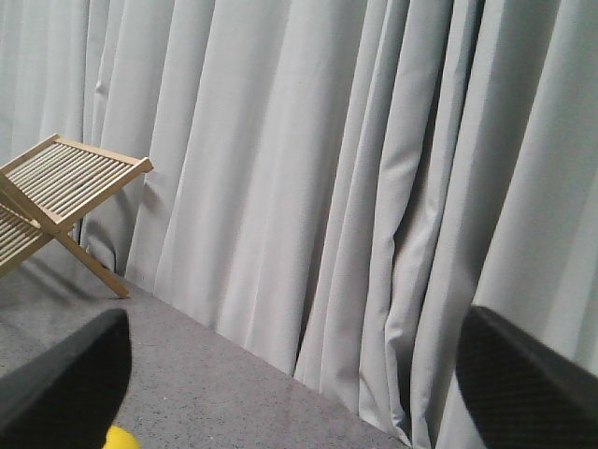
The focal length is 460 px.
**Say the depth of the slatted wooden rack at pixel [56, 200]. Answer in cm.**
Approximately 86.0 centimetres

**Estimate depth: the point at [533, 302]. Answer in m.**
Approximately 0.505 metres

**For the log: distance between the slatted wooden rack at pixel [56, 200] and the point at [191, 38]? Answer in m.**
Approximately 0.392 metres

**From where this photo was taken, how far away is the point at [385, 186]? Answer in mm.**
Approximately 587 millimetres

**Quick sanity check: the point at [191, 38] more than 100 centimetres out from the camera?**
No

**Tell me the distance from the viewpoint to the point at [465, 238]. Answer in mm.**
Approximately 530 millimetres

